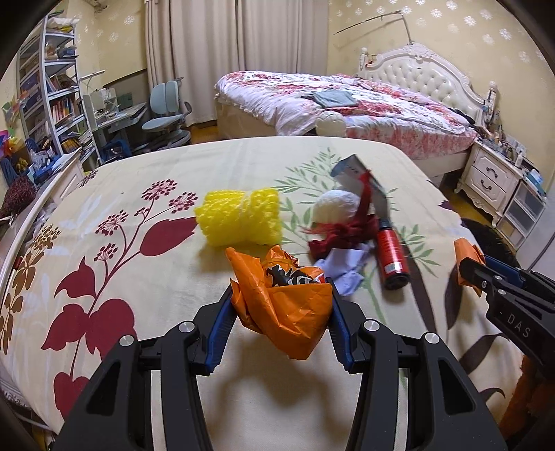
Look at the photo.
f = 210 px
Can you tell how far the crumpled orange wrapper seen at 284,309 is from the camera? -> 88 mm
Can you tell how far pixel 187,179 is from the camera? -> 287 mm
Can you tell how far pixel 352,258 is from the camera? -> 156 mm
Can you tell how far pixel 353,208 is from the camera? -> 178 mm
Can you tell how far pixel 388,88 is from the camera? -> 1371 mm
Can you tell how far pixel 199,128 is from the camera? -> 2428 mm
